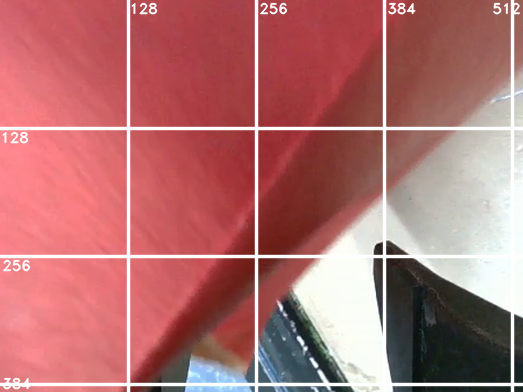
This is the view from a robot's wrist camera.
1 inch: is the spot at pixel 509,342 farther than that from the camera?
yes
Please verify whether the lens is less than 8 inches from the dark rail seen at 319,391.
no
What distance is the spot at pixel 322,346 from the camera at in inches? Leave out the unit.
14.2
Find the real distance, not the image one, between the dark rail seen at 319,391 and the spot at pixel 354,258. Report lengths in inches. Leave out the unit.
5.5
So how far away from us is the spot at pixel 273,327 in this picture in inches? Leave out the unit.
15.6
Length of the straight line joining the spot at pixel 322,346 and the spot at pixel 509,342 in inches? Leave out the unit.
12.3
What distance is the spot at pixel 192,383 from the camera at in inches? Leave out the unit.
21.8
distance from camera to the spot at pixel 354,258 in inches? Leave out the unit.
12.2
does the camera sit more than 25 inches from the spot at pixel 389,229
no
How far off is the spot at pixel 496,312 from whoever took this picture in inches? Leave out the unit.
3.3
